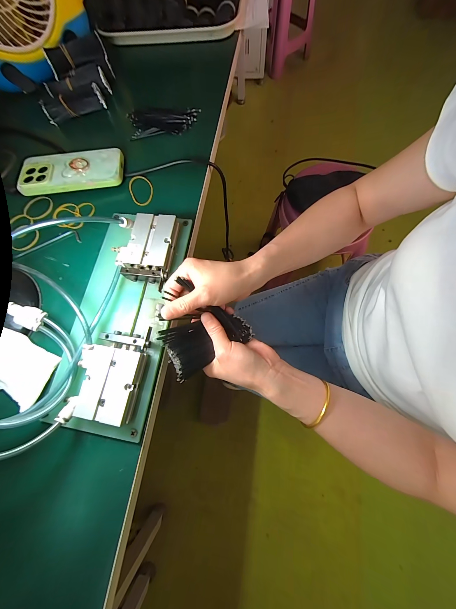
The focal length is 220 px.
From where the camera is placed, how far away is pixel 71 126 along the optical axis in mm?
405

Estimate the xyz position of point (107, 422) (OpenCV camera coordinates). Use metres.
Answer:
(-0.122, 0.118, 0.220)

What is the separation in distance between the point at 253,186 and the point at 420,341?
4.280ft

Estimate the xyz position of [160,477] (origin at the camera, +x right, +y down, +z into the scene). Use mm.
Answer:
(-260, 661, 836)

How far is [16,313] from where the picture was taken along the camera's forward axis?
24.6 cm

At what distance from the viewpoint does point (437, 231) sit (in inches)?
7.29

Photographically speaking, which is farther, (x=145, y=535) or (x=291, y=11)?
(x=291, y=11)

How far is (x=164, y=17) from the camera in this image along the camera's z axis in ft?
1.362

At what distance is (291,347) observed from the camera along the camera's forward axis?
532mm

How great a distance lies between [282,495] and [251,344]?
88.7cm

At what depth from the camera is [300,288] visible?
1.601 feet

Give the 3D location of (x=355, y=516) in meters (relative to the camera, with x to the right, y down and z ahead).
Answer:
(0.486, 0.803, 0.829)

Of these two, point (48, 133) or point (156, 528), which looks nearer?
point (48, 133)

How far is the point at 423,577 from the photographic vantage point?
0.770 metres

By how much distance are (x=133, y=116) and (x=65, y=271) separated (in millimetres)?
285

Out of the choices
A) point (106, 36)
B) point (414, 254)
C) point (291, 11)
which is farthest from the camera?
point (291, 11)

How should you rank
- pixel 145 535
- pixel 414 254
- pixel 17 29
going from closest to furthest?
pixel 414 254 → pixel 17 29 → pixel 145 535

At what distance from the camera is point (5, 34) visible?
0.371 m

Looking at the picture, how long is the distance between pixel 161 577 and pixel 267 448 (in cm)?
61.2

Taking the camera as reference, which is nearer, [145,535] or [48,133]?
[48,133]

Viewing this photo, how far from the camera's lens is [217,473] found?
0.863 m

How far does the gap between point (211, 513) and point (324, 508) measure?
16.93 inches

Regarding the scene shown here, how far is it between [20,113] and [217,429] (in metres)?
1.044
